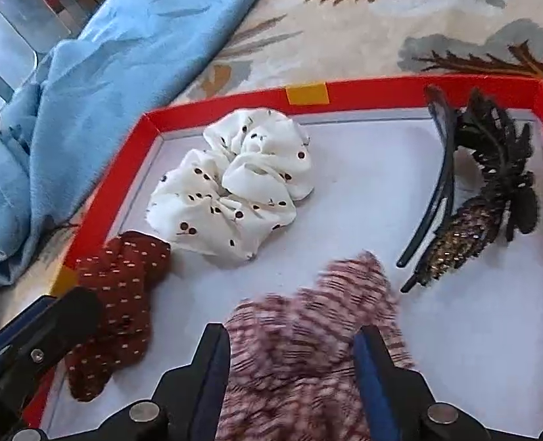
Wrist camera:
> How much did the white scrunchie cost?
I can't tell its price from the photo.
> Please report the distance between the lens and the point at (49, 378). Use m. Format: JSON
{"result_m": 0.208}
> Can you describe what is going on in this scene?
A dark gripper is reaching over a pale surface with a red rim, with its fingers around a reddish, patterned piece of fabric. A cream-white scrunchie, a dark red-brown fabric item with pale dots and a black object that looks like a hair clip lie around it. Blue cloth and a patterned beige surface are visible beyond the rim.
> How far into the scene is the point at (146, 238), counting from the camera? Use m. Format: JSON
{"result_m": 0.207}
> What's farther from the viewpoint: the point at (373, 344) or the plaid scrunchie @ (304, 369)? Format: JSON
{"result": "plaid scrunchie @ (304, 369)"}
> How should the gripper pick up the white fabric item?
Pinch a fold of the soft fabric gently and lift it straight up so it doesn't snag.
> Distance of the point at (388, 292) relative to the plaid scrunchie @ (304, 369)? Use m. Format: JSON
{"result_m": 0.043}
